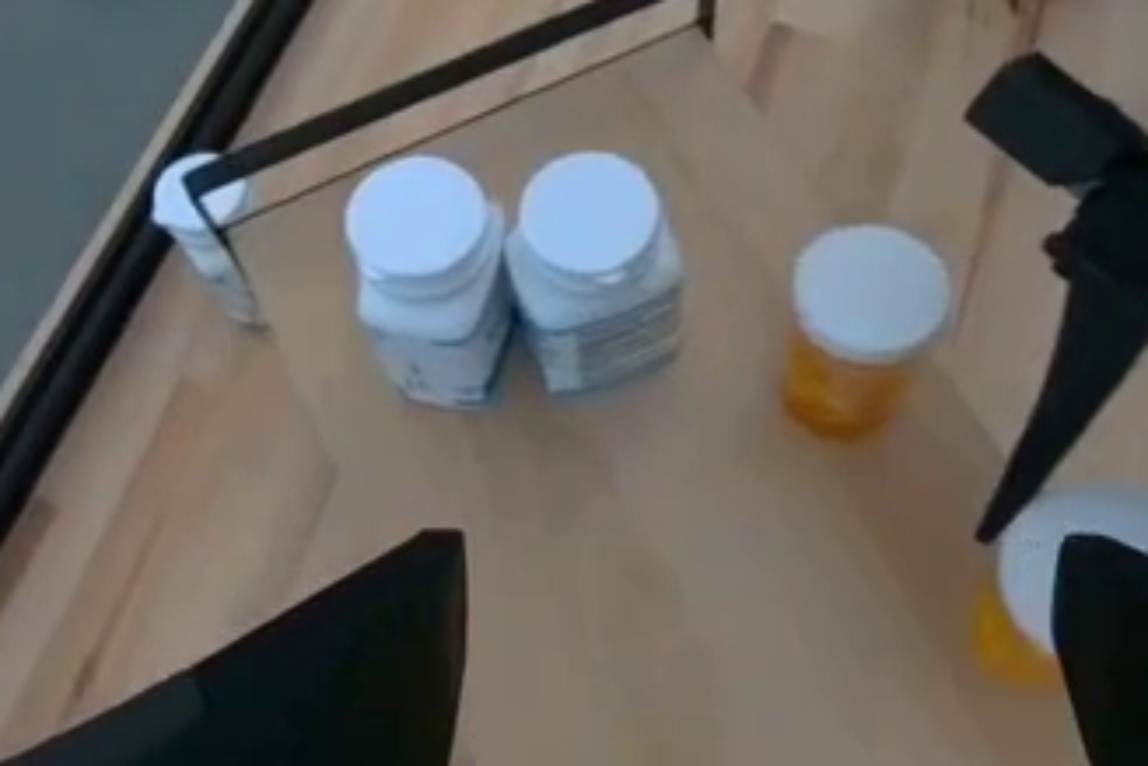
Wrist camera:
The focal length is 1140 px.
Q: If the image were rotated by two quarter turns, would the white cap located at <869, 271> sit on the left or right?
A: left
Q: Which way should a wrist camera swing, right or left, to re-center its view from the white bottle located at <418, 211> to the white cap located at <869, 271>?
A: right
